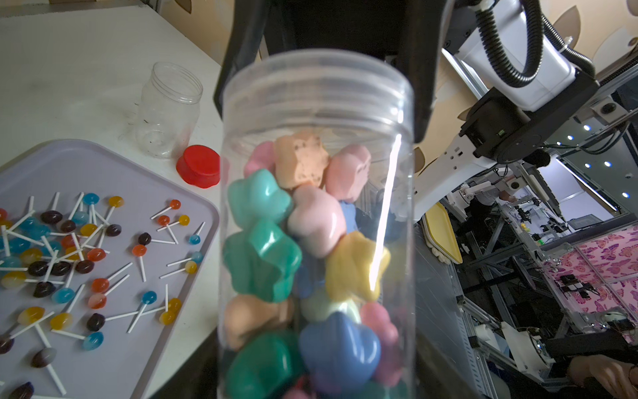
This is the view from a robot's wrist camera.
Operator: Guess the length of the empty jar. Answer in centimetres. Number only.
Robot: 14.0
